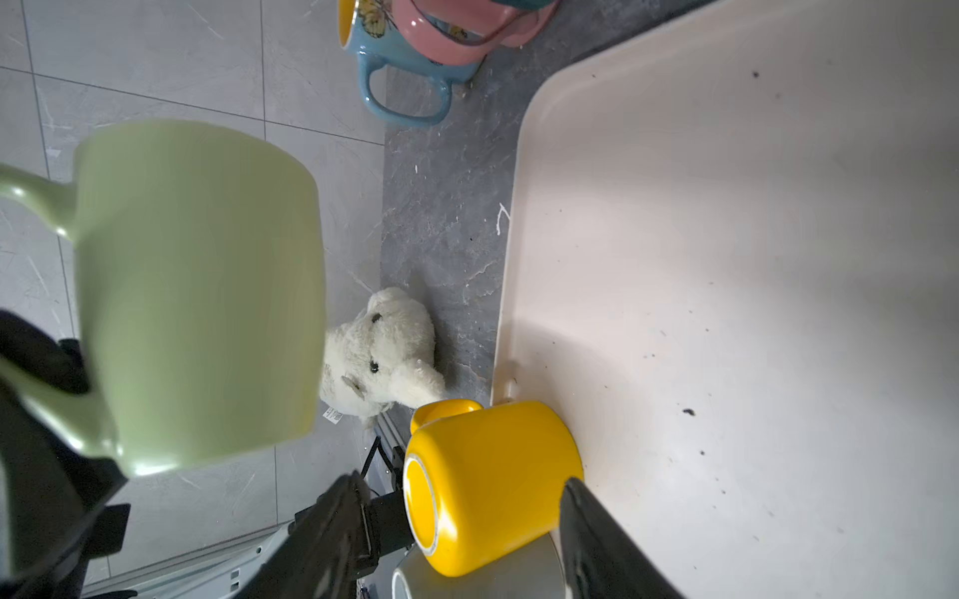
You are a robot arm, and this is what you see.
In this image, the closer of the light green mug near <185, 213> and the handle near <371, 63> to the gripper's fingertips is the light green mug.
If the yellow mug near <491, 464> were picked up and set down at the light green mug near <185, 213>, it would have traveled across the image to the left.
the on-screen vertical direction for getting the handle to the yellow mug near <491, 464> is down
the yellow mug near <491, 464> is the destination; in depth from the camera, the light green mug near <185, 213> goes farther
